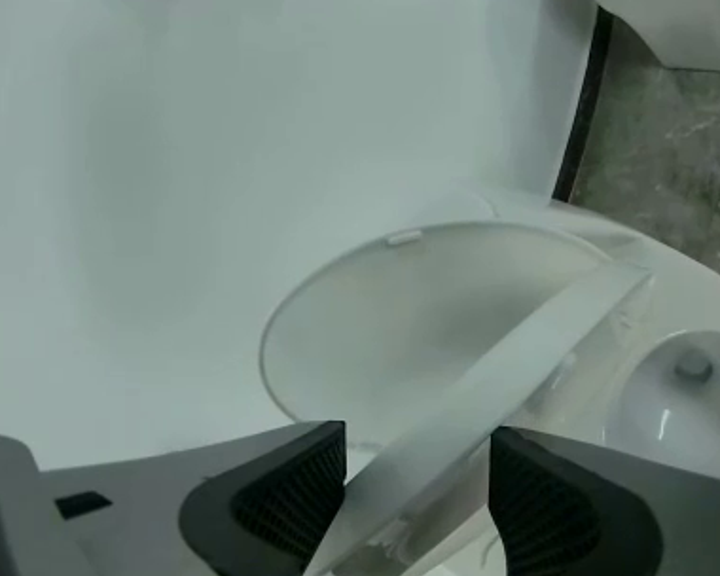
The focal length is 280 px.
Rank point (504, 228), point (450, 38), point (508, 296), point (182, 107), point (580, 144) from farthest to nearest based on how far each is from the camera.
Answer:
point (580, 144) > point (450, 38) > point (182, 107) > point (508, 296) > point (504, 228)

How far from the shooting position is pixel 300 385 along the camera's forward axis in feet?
0.963

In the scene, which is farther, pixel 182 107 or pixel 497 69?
pixel 497 69

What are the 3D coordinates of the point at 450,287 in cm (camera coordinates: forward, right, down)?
(26.0, 8.4, -0.1)

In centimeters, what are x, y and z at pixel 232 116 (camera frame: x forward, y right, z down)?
(38.8, -20.0, -25.3)

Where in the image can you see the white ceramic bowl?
(713, 415)

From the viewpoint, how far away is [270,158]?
43.4cm

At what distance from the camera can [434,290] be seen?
0.260 meters

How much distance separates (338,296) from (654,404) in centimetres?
55.5

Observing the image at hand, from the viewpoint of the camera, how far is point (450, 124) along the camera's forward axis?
49.1 centimetres

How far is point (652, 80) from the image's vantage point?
0.386m

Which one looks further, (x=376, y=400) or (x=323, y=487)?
(x=376, y=400)

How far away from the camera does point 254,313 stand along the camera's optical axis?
0.548 meters

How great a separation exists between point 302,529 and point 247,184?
46.9 centimetres

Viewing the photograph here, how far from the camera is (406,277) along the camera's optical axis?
250mm

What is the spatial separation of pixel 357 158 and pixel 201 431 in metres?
0.696

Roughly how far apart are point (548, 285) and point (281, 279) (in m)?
0.440

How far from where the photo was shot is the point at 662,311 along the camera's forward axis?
0.767 feet
